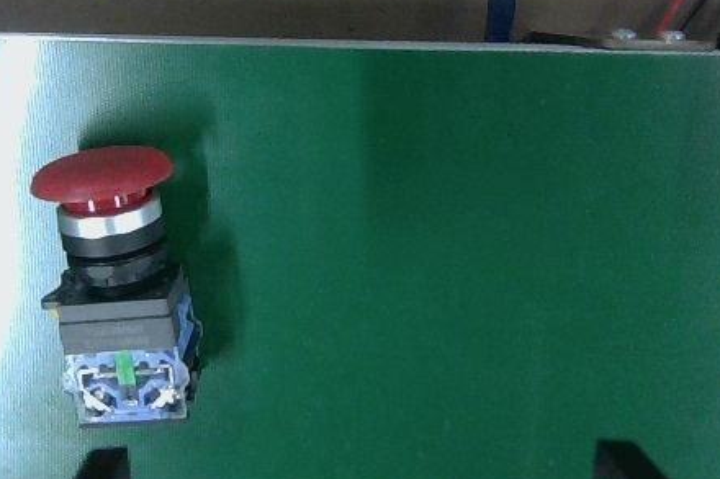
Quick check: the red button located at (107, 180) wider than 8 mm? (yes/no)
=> Yes.
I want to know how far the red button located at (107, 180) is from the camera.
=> 20.6 cm.
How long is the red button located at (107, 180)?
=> 3.9 cm.
